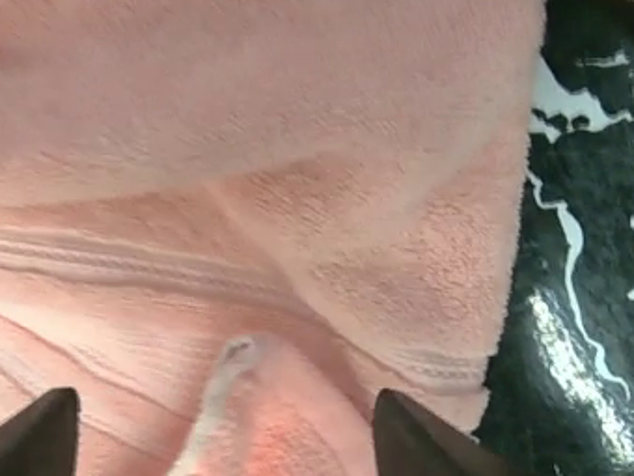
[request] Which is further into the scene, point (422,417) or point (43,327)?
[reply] Point (43,327).
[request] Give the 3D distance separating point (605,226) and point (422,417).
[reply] 3.9 inches.
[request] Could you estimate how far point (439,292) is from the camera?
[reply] 7.7 inches.
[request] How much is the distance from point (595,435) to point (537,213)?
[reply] 2.7 inches.
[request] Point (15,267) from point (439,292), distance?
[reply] 4.6 inches.
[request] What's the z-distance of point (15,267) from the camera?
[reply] 7.9 inches.
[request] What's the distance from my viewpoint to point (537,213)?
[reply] 8.0 inches.
